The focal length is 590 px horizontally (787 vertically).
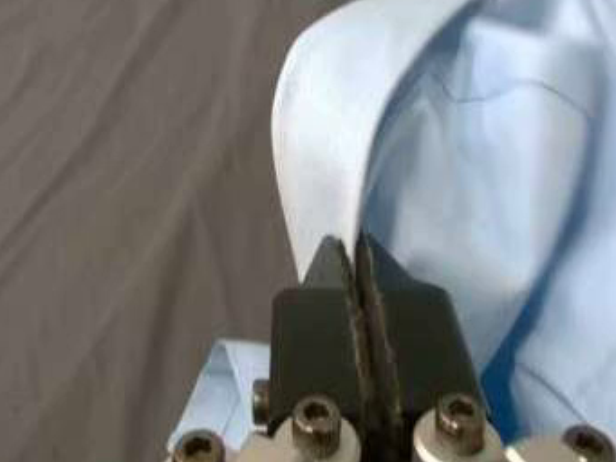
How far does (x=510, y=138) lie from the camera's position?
0.162 metres

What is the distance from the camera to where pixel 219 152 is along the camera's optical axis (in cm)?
41.8

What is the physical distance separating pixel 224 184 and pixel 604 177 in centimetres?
27.2

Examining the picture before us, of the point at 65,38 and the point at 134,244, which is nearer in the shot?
the point at 134,244

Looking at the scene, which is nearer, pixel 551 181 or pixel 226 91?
pixel 551 181

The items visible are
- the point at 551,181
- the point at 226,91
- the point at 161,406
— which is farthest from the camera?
the point at 226,91

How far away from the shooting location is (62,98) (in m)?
0.507

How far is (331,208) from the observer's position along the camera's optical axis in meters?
0.152

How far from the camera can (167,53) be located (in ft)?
1.666

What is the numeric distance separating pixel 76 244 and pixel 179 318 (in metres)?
0.107

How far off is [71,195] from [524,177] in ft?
1.189

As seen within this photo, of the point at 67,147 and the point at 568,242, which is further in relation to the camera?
the point at 67,147

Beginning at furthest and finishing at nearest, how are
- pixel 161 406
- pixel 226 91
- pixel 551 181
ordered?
pixel 226 91
pixel 161 406
pixel 551 181

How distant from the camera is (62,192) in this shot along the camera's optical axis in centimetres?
44.0

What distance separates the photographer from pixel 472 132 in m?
0.167

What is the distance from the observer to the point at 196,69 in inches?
19.03

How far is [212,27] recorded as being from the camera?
0.515 m

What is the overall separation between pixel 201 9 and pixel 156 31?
0.140 feet

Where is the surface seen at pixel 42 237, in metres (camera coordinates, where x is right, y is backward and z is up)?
(-0.192, -0.421, -0.004)

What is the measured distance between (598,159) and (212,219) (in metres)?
0.261

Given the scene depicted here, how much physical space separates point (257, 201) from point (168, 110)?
4.74 inches

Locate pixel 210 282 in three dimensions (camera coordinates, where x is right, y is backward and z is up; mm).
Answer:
(-60, -359, -24)

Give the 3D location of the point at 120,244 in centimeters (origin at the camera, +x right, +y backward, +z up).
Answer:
(-12.7, -39.7, -0.7)
